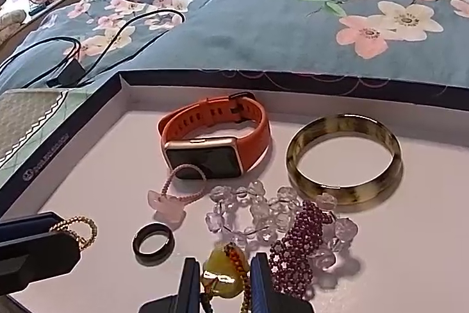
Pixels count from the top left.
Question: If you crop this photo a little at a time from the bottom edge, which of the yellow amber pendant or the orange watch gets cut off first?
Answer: the yellow amber pendant

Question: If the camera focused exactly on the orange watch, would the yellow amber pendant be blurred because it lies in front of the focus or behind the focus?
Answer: in front of the focus

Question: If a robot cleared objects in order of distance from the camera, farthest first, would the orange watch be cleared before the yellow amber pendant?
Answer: yes

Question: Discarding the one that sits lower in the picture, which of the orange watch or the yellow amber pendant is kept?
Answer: the orange watch

